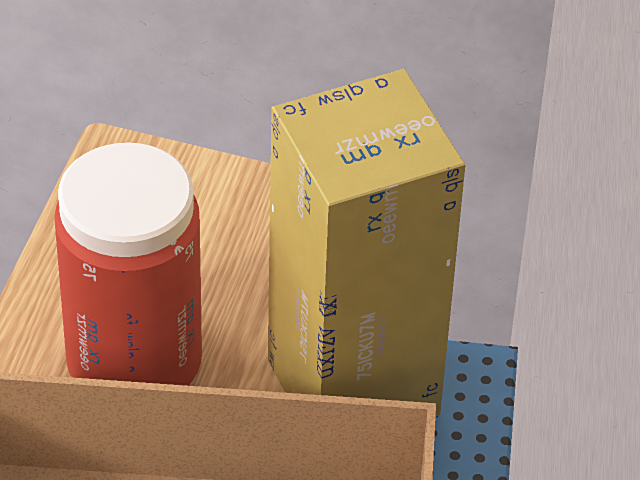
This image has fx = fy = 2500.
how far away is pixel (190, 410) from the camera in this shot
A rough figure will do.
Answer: About 124 centimeters
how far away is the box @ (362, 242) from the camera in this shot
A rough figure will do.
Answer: About 118 centimeters
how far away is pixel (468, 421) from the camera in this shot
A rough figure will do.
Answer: About 132 centimeters
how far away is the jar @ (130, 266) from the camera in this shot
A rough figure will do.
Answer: About 123 centimeters
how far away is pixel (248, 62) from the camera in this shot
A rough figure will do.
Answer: About 167 centimeters
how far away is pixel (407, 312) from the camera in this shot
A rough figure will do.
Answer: About 124 centimeters
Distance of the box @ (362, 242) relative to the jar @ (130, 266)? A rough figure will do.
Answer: About 12 centimeters
